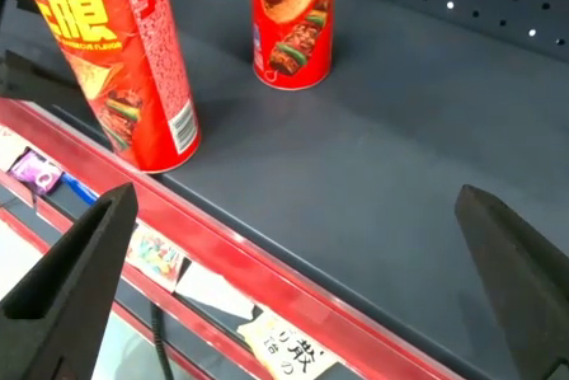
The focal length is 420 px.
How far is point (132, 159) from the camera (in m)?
0.29
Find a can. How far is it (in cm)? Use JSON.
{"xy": [109, 20], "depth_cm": 19.7}
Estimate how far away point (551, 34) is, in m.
0.34
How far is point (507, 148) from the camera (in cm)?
30.2
